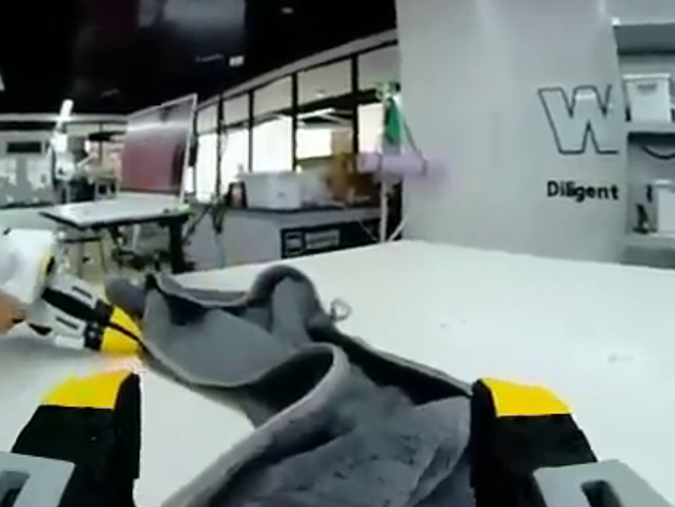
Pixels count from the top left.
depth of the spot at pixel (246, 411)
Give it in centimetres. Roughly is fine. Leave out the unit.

28

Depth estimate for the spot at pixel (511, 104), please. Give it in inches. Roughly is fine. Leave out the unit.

92

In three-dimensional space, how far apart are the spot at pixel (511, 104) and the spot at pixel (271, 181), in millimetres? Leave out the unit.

1761

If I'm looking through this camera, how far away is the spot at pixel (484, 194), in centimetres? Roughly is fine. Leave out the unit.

257

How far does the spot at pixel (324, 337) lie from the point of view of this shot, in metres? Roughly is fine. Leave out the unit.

0.38

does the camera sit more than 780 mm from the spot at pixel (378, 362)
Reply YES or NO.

NO

